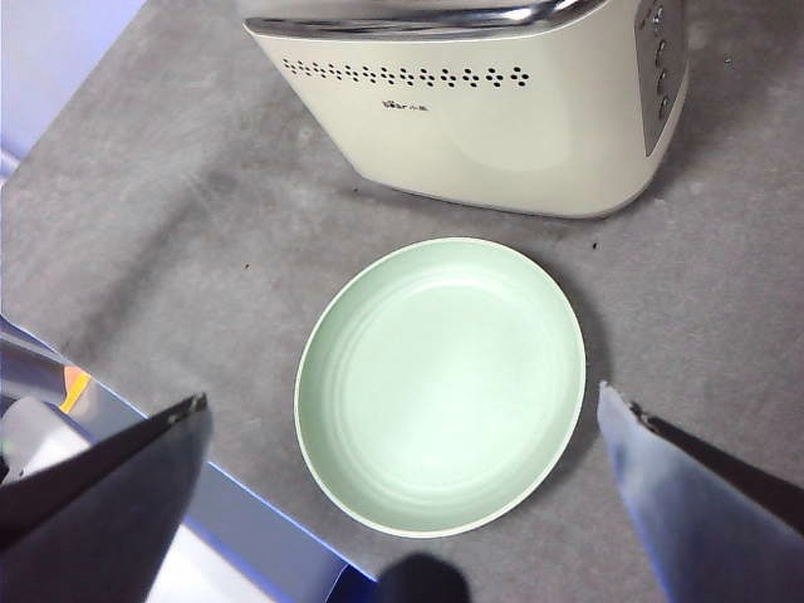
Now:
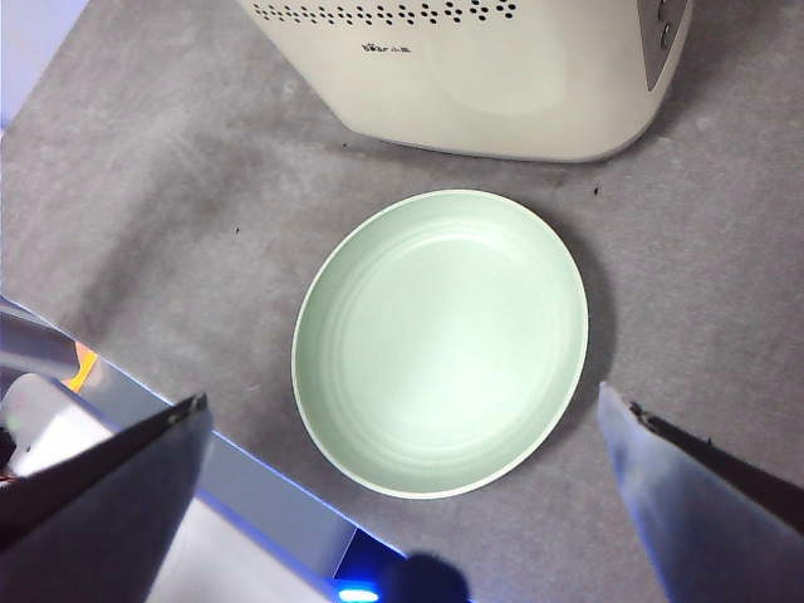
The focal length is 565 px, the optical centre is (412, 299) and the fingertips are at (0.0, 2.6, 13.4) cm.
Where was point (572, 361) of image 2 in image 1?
[569, 407]
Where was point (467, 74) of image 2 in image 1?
[479, 133]
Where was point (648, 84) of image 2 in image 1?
[647, 150]
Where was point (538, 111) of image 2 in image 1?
[543, 169]
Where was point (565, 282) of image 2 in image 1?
[565, 330]
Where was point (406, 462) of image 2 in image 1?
[403, 501]
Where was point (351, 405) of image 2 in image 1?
[350, 442]
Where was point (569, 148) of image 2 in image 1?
[570, 205]
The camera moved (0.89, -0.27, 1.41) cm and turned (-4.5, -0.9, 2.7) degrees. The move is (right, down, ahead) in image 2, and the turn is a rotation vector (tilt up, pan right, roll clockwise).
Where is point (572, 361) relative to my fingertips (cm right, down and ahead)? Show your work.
Same point in image 1: (569, 407)
Lens distortion: small
With the camera's turn undone = (569, 407) rotated by (4.5, 0.9, -2.7) degrees = (581, 354)
Parallax in x = 581 - 572 = 9 px, too small to triangulate
Estimated depth ≈ 32.0 cm
Right of the camera = (x - centre x) × depth / focal length = (572 - 412) × 32.0 / 565 = 9.1 cm
Down from the camera = (y - centre y) × depth / focal length = (361 - 299) × 32.0 / 565 = 3.5 cm
Offset = (right, down, depth) - fingertips = (9.1, 3.5, 32.0) - (0.0, 2.6, 13.4) = (9.1, 0.9, 18.6) cm
Between the fingers? no
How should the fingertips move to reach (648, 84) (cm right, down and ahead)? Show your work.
Same point in image 1: (647, 150)
Lens distortion: small
With the camera's turn undone = (647, 150) rotated by (4.5, 0.9, -2.7) degrees = (655, 89)
Parallax in x = 655 - 648 = 7 px, too small to triangulate
Estimated depth ≈ 31.8 cm
Right of the camera = (x - centre x) × depth / focal length = (648 - 412) × 31.8 / 565 = 13.3 cm
Down from the camera = (y - centre y) × depth / focal length = (84 - 299) × 31.8 / 565 = -12.1 cm
Offset = (right, down, depth) - fingertips = (13.3, -12.1, 31.8) - (0.0, 2.6, 13.4) = (13.3, -14.7, 18.4) cm
Between the fingers? no
